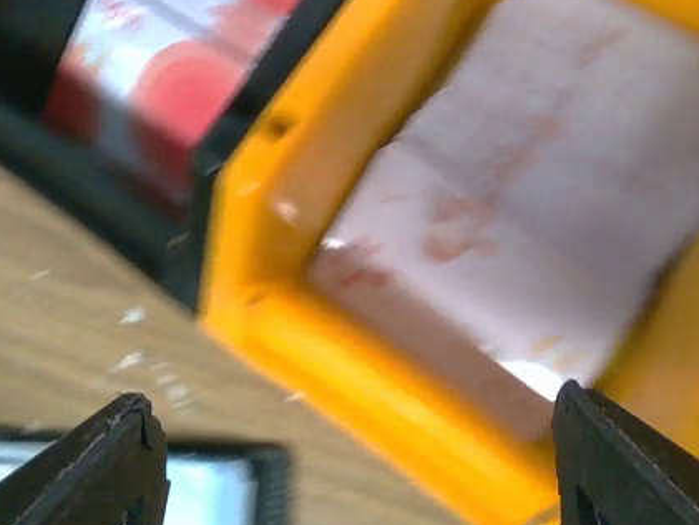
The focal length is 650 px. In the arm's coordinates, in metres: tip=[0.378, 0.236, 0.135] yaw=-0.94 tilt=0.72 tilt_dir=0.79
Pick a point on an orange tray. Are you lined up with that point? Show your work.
Orange tray: pixel (369, 354)
Going straight down, the gripper lands at: (398, 405)
Error right in the picture ≈ -0.008 m
Error up in the picture ≈ 0.013 m
Picture right, in the arm's axes = (cos(yaw), sin(yaw)) = (cos(-0.94), sin(-0.94)) = (0.590, -0.808)
Picture up, in the arm's axes = (-sin(yaw), cos(yaw)) = (0.808, 0.590)
Move = error right × picture right + error up × picture up = -0.008 × (0.590, -0.808) + 0.013 × (0.808, 0.590) = (0.006, 0.014) m
Target = tip + move = (0.378, 0.236) + (0.006, 0.014) = (0.384, 0.250) m
Length of the move = √(0.006² + 0.014²) = 0.015 m
Lined up (within 0.02 m)? 0.015 < 0.02, so yes
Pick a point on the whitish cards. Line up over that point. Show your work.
Whitish cards: pixel (553, 203)
Going straight down, the gripper lands at: (398, 405)
Error right in the picture ≈ 0.047 m
Error up in the picture ≈ 0.057 m
Picture right, in the arm's axes = (cos(yaw), sin(yaw)) = (cos(-0.94), sin(-0.94)) = (0.590, -0.808)
Picture up, in the arm's axes = (-sin(yaw), cos(yaw)) = (0.808, 0.590)
Move = error right × picture right + error up × picture up = 0.047 × (0.590, -0.808) + 0.057 × (0.808, 0.590) = (0.074, -0.004) m
Target = tip + move = (0.378, 0.236) + (0.074, -0.004) = (0.452, 0.232) m
Length of the move = √(0.074² + (-0.004)²) = 0.074 m
Lined up to begin with (within 0.02 m)? 0.074 ≥ 0.02, so no
